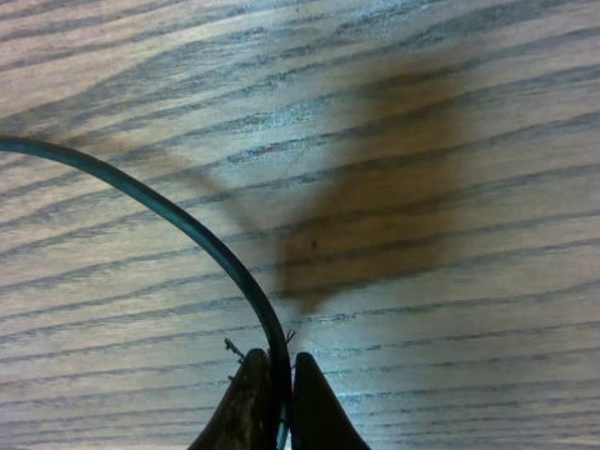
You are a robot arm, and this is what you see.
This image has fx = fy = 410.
How far off is the point at (0, 134) from the point at (581, 263)? (Unit: centimetres) Leave out the unit.
15.4

How far away does the point at (30, 224) sit from the point where this was shot? (Unit: centimetres) Leave out the unit.
11.5

how far apart the point at (66, 408) and the point at (30, 224)
(Unit: centimetres) Leave out the unit.
6.6

Q: distance between the point at (226, 424) and the point at (275, 320)? (Unit: centimetres) Leave out the unit.
4.0

Camera-to-point at (275, 320) range? (Unit: centimetres) Leave out the unit.
10.0

Tell which is farther away: the point at (226, 424) or the point at (66, 408).
point at (66, 408)

Distance of the point at (523, 379) from the lens? (Unit: centimetres) Leave out the unit.
11.2

Work out how far the point at (0, 134) is from the camera's viewpoint. (Unit: centimetres) Leave out the unit.
10.7

